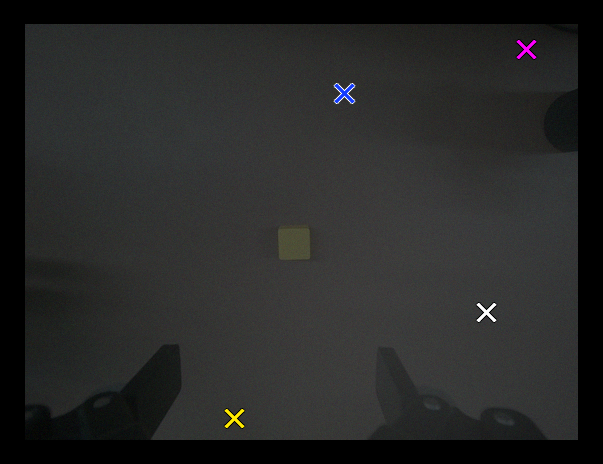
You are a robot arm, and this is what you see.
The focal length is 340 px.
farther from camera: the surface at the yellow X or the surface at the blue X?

surface at the yellow X

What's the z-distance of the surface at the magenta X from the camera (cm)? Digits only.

52.5

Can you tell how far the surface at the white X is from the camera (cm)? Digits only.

59.1

